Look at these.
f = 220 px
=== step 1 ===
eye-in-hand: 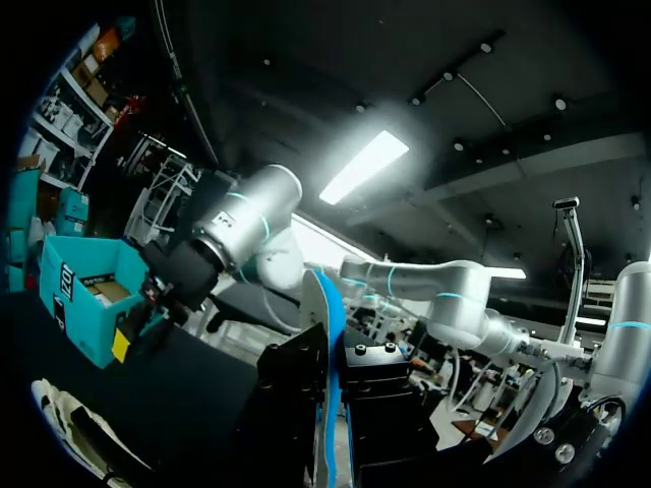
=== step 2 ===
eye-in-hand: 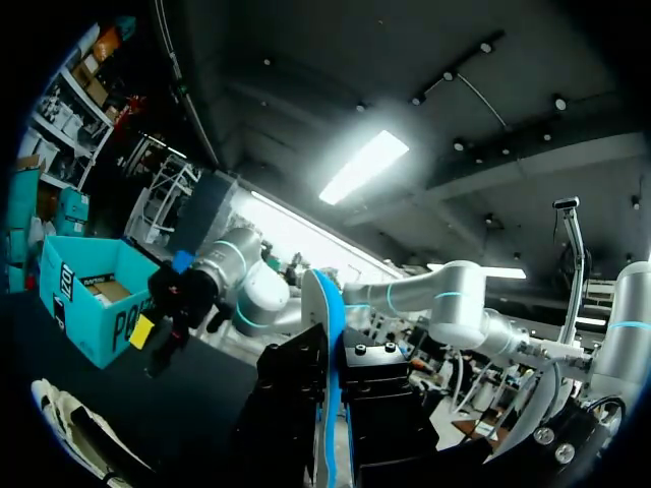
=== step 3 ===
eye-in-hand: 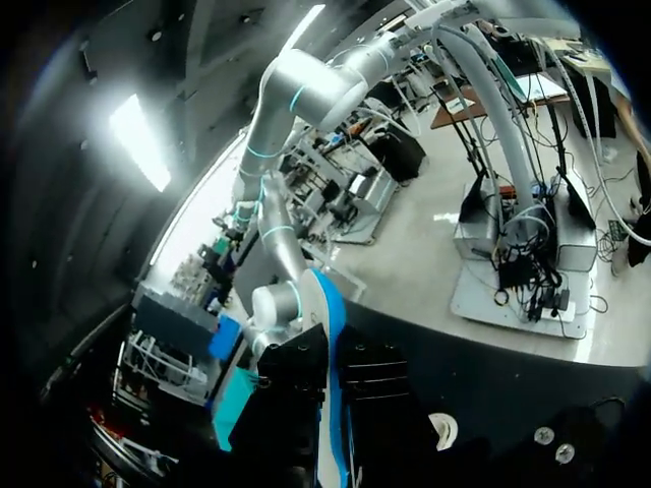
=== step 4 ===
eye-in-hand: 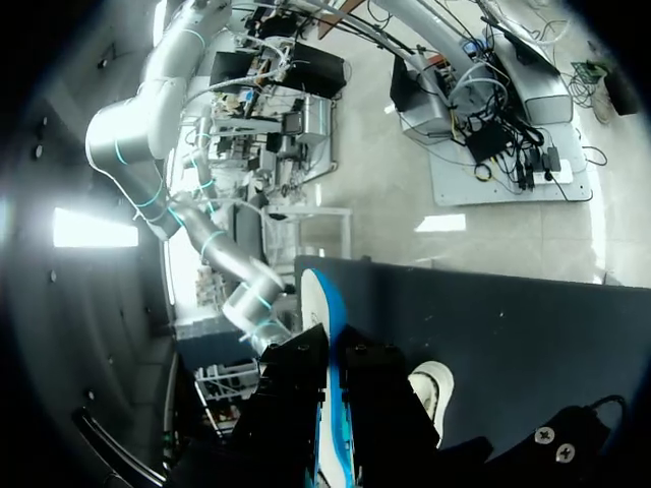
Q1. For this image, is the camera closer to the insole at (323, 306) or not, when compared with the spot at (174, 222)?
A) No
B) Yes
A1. B) Yes

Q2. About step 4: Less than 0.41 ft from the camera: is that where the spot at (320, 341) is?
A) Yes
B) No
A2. A) Yes

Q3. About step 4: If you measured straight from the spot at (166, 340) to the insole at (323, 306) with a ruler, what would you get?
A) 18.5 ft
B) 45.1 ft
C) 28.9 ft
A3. A) 18.5 ft

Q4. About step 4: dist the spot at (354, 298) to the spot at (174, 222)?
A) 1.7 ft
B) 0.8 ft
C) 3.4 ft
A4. A) 1.7 ft

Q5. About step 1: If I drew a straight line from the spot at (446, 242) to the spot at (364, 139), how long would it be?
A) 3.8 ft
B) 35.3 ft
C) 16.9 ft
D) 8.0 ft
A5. D) 8.0 ft

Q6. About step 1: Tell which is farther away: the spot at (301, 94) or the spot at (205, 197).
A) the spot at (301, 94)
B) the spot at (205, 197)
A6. A) the spot at (301, 94)

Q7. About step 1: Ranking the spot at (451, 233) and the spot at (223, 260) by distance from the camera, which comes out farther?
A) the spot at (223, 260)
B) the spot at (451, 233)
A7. B) the spot at (451, 233)

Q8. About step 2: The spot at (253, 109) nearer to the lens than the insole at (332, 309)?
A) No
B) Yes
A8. A) No

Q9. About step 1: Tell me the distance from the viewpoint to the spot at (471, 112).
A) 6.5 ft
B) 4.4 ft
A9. B) 4.4 ft

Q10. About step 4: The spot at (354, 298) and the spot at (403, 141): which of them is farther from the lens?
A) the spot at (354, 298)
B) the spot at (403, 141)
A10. B) the spot at (403, 141)

